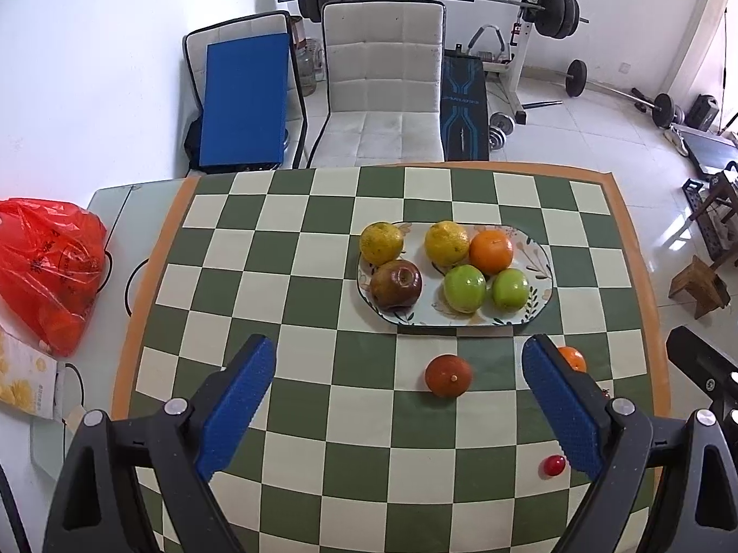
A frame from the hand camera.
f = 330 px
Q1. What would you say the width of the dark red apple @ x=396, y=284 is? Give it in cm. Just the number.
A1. 6.8

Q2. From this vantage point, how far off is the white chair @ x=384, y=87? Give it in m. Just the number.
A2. 1.074

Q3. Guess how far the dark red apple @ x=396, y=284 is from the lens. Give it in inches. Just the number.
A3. 15.7

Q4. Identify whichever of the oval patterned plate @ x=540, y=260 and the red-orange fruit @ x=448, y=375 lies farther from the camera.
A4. oval patterned plate

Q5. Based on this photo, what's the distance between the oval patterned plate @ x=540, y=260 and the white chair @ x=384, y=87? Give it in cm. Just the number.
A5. 87.5

